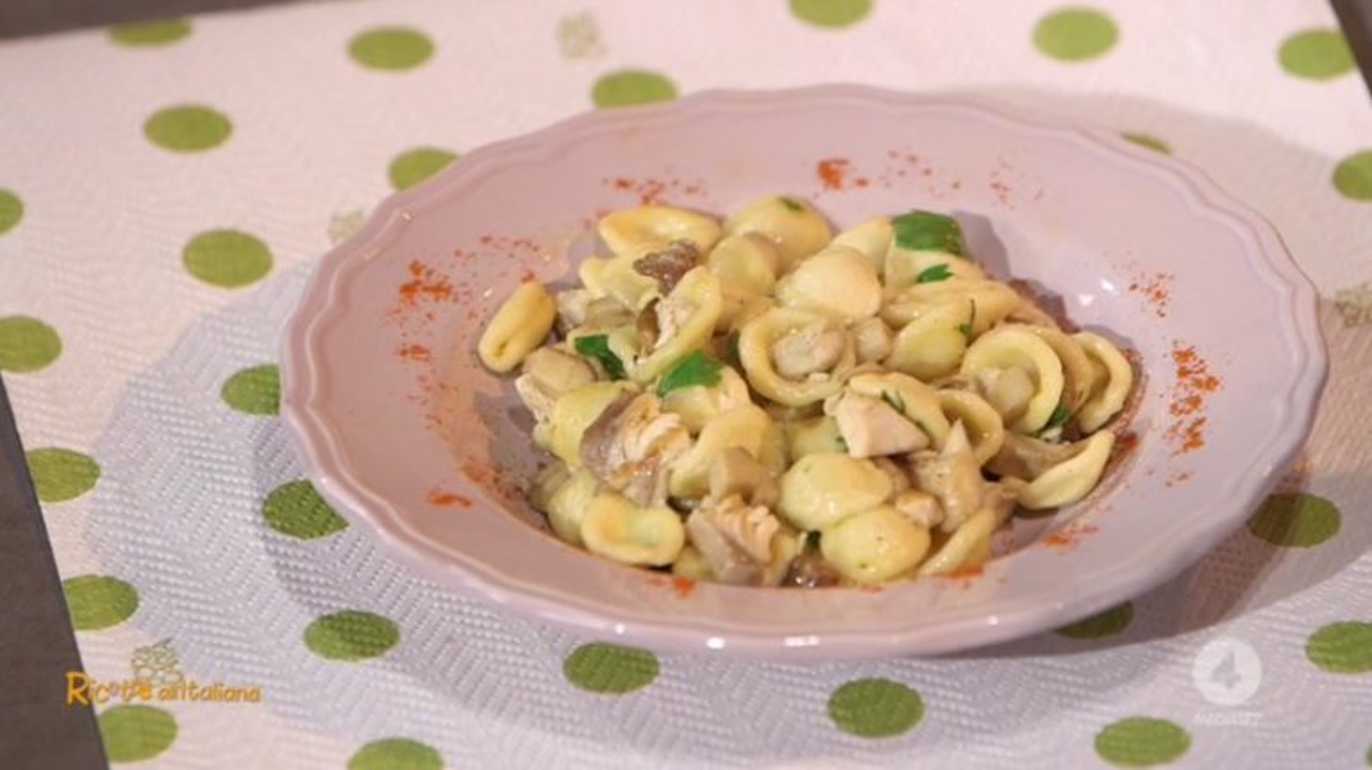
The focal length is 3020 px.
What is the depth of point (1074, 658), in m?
0.724
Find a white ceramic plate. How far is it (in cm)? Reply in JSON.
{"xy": [854, 165], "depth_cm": 85.0}
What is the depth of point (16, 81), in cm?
94.1
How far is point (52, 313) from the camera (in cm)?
85.0
